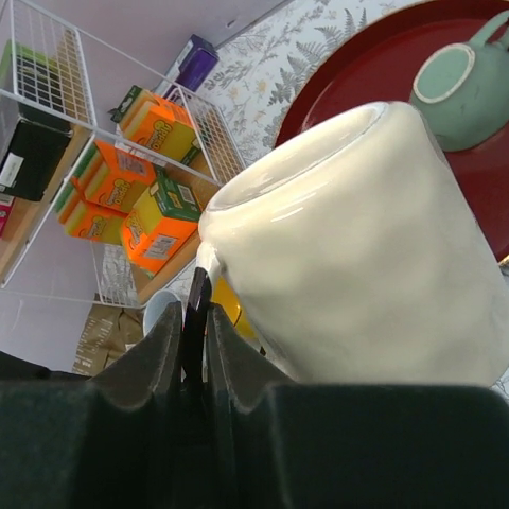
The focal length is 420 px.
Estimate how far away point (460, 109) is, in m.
0.340
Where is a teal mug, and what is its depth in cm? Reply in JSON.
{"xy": [469, 89], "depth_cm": 33.1}
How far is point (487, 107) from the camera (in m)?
0.339
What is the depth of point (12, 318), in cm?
78.4
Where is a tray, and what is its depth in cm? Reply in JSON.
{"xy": [374, 68], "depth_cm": 45.8}
